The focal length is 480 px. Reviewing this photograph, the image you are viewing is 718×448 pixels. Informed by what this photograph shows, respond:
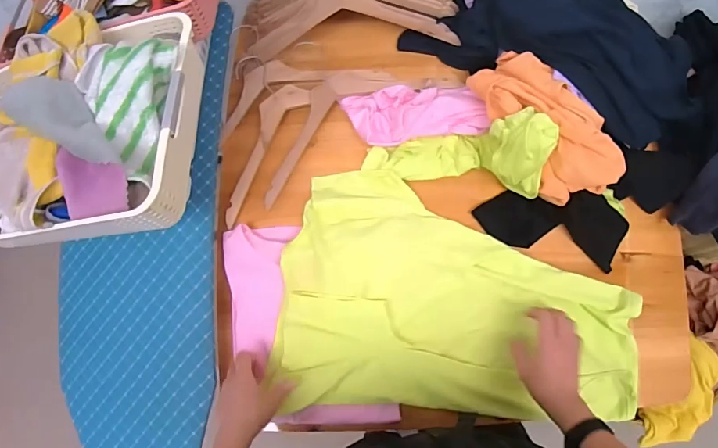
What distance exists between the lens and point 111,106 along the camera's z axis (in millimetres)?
457

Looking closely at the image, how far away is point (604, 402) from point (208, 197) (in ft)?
2.25

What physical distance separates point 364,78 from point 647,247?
0.56 metres

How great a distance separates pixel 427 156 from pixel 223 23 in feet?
1.44

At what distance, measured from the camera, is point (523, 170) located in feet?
2.12

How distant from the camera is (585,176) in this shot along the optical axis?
2.167 ft

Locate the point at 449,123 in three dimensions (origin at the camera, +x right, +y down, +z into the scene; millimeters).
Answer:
(135, -158, 729)

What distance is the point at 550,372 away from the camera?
1.783ft

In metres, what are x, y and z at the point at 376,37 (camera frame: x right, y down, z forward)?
(0.023, -0.335, 0.815)

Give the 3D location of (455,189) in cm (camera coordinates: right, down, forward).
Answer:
(14.6, -5.4, 73.1)

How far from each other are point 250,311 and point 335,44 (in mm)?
488

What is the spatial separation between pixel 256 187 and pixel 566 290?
1.685 ft

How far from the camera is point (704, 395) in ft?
2.63

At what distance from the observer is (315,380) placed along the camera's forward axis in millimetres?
646

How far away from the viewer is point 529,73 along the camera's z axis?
2.175 ft

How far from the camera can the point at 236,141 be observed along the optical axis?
2.636 feet

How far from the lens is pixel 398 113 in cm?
73.2

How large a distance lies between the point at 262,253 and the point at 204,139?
0.21 meters
